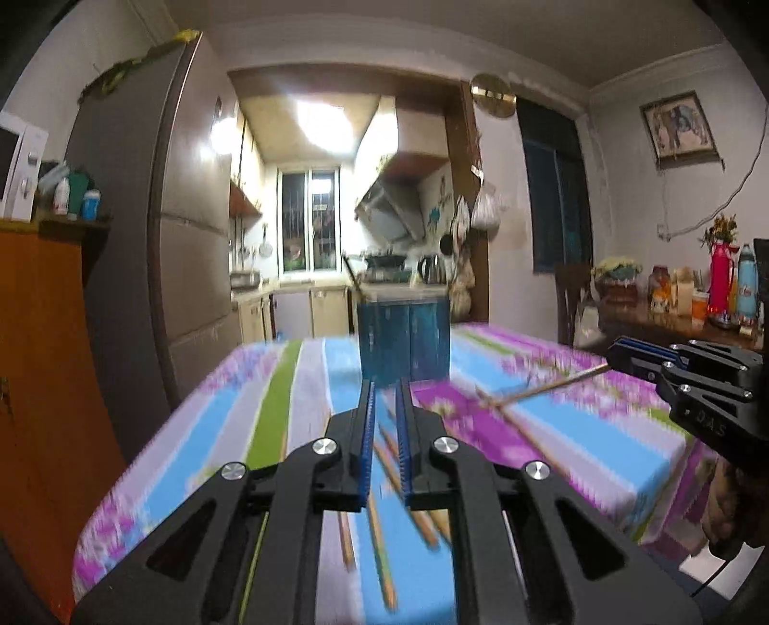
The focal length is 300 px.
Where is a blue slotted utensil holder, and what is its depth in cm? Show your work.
Location: (403, 345)
Endpoints: (358, 336), (450, 332)
Size in pixels = √((450 − 358)² + (336 − 332)²) = 92 px
True size ≈ 14.5 cm
Depth = focal length × true size / size in pixels = 300 × 14.5 / 92 = 47.3 cm
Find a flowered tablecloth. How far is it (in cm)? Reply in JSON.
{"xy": [601, 433], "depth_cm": 25.3}
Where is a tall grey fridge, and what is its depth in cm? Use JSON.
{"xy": [192, 288], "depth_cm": 78.2}
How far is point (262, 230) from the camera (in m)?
3.18
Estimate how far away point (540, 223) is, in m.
1.70
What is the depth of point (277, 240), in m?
3.29
